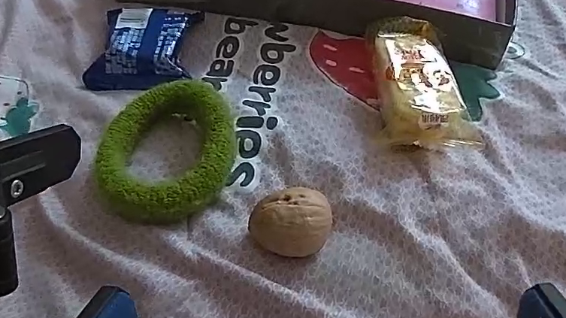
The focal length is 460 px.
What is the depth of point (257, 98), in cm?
26.1
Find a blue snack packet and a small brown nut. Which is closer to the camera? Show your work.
Blue snack packet: pixel (144, 38), depth ≈ 26.9 cm
Small brown nut: pixel (290, 222), depth ≈ 18.5 cm
Compare the depths: 18.5 < 26.9
Closer to the camera: small brown nut
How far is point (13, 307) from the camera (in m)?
0.171
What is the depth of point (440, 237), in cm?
20.4
